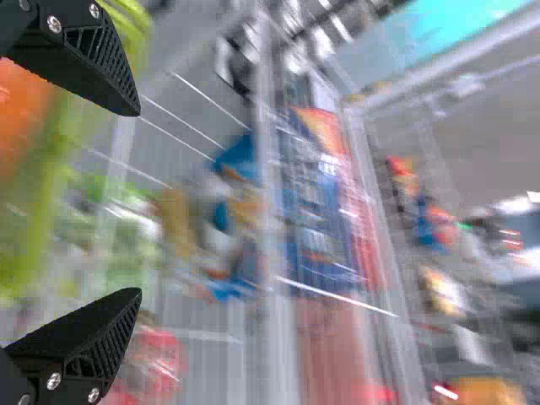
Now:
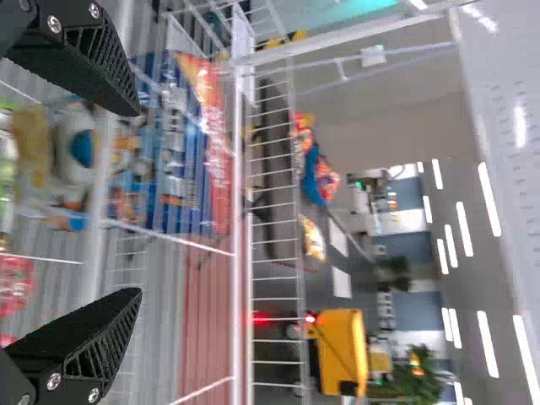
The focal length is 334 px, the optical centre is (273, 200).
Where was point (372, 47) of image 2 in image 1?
[461, 78]
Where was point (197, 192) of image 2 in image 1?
[335, 244]
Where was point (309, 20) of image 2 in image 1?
[387, 70]
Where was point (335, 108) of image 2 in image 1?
[435, 147]
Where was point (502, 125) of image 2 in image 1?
out of view
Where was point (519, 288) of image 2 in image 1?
out of view
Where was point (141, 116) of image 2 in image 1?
[271, 174]
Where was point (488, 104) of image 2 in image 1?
out of view
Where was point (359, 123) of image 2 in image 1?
[466, 157]
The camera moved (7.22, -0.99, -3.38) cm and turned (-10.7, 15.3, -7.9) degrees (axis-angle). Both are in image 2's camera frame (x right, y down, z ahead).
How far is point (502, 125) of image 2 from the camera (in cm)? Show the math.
Match in image 1: out of view, so can't triangulate
Depth by eye ~ 40.2 cm
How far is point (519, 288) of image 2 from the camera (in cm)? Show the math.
Match in image 1: out of view, so can't triangulate
Depth by eye ~ 35.3 cm
